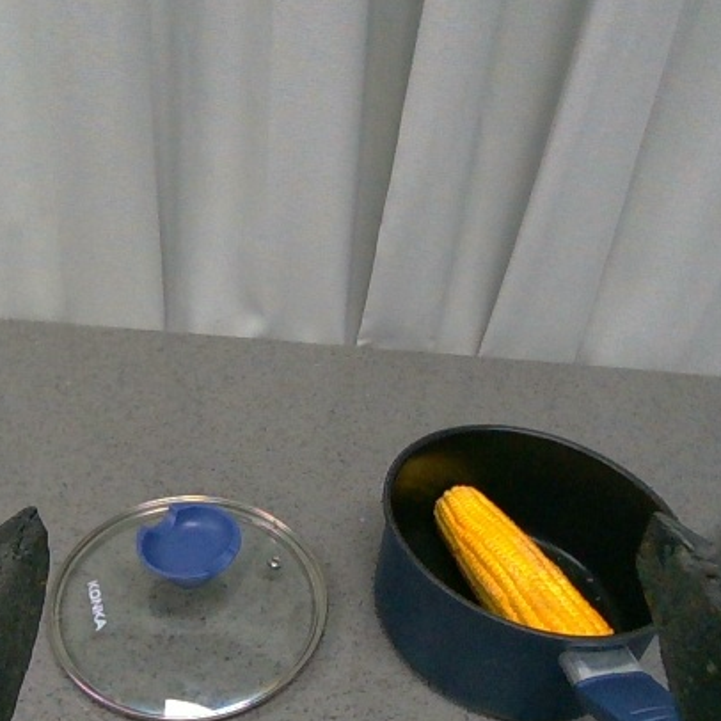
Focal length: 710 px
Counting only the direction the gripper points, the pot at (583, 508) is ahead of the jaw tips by 28.5 cm.
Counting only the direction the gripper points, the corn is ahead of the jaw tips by 21.2 cm.
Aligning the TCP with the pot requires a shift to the right.
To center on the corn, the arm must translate right.
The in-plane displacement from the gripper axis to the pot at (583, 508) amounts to 19.2 cm right and 22.1 cm down.
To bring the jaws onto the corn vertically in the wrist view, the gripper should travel 21.4 cm down.
